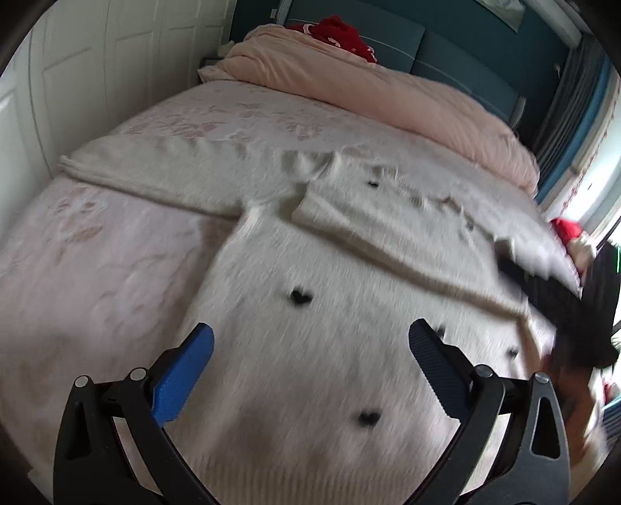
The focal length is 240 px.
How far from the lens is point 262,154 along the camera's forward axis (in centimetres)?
36.3

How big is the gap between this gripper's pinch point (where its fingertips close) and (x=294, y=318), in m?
0.081

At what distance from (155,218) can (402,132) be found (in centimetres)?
76.7

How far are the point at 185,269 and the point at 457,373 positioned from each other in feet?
0.731

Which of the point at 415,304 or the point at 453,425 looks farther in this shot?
the point at 415,304

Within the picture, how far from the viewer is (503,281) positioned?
1.159 feet

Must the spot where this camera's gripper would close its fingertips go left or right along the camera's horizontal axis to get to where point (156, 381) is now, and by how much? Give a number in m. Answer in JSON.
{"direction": "left", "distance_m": 0.051}

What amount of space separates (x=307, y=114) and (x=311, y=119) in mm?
37

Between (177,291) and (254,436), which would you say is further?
(177,291)

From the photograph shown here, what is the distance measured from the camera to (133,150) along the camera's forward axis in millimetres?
291

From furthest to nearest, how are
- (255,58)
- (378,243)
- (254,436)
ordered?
(255,58)
(378,243)
(254,436)

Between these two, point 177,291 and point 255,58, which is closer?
point 177,291

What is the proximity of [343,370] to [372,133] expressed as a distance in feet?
1.958

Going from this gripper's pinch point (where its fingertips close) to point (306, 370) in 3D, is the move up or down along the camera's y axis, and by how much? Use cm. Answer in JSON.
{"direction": "down", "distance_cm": 5.9}

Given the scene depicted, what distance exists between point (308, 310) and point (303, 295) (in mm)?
15

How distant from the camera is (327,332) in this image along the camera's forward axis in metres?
0.208

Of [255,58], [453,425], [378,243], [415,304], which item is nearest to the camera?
[453,425]

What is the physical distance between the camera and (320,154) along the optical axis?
1.344 ft

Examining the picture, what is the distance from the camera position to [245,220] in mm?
264

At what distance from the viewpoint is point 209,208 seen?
0.858 ft

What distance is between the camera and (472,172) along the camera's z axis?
714mm

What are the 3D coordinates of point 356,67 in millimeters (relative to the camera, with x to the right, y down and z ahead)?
(156, -646, 637)

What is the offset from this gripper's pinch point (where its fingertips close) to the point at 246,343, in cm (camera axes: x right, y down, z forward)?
(-5.2, 3.6, 4.9)

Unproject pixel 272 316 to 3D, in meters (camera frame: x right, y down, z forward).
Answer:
(-0.033, 0.053, 0.202)

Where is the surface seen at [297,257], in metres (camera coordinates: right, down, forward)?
(-0.014, 0.002, 0.252)

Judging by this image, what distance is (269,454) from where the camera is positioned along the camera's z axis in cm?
12.9

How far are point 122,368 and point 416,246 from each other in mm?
370
